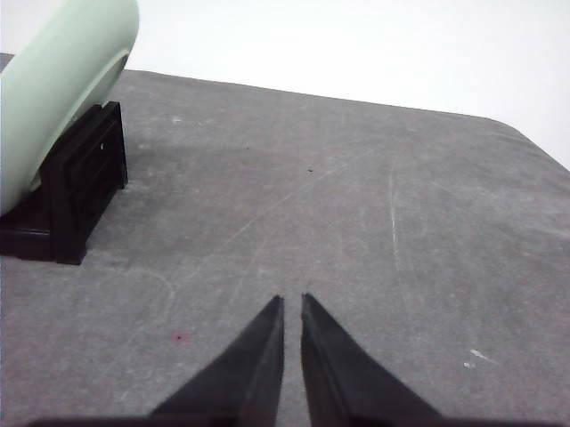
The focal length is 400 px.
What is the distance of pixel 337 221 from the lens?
1.215 ft

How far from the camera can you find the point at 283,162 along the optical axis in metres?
0.457

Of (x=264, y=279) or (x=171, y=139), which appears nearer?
(x=264, y=279)

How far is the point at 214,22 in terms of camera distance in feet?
2.030

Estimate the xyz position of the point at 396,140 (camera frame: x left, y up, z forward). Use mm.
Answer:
(-144, 99, 557)

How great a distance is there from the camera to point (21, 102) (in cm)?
19.8

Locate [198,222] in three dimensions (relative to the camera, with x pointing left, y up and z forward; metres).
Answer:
(0.080, -0.009, 0.341)

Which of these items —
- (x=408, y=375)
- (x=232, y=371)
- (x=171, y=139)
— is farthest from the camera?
(x=171, y=139)

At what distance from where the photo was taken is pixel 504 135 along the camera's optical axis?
2.104ft

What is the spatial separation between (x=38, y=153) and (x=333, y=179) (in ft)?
0.922

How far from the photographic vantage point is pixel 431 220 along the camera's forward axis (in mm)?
393

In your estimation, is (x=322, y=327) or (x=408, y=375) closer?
(x=322, y=327)

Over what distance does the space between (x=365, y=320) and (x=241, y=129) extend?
0.325 m

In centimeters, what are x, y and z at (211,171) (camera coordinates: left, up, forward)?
(8.4, 4.3, 41.7)

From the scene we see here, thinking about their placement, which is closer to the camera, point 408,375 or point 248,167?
point 408,375

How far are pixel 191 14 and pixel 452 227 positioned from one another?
493 mm

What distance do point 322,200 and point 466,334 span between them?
178 millimetres

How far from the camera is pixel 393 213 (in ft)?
1.296

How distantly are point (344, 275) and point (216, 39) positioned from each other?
0.480 m

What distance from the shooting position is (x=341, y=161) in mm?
479

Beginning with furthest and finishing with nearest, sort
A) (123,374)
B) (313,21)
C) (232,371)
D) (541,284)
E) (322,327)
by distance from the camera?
(313,21)
(541,284)
(123,374)
(322,327)
(232,371)

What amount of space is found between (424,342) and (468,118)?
0.535m

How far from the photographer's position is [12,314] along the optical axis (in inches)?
9.49
